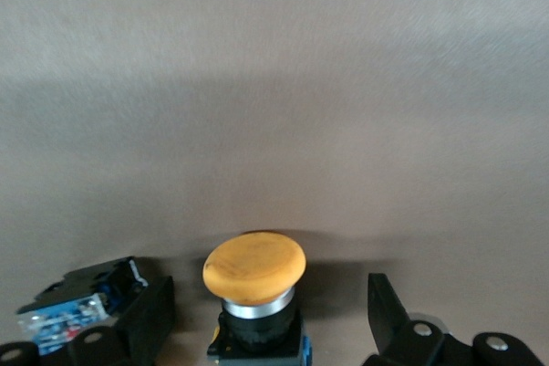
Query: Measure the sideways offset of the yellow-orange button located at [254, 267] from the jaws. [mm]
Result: 4 to the left
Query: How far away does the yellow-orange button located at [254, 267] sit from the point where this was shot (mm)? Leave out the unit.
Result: 129
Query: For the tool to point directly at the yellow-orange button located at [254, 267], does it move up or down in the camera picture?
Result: up
